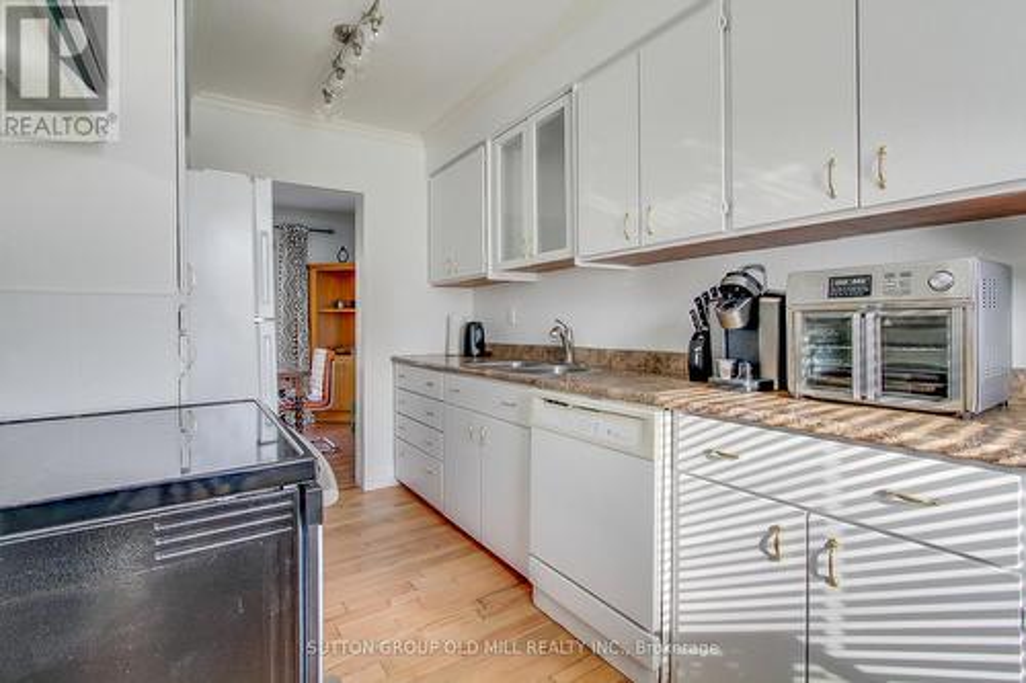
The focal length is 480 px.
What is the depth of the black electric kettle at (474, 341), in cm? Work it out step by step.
Endpoints: (474, 320), (474, 358)
Actual span ~ 26.0 cm
Span in pixels = 358 - 320 = 38 px
Distance from the camera = focal length * actual span / span in pixels = 480 * 26.0 / 38 = 328.4 cm
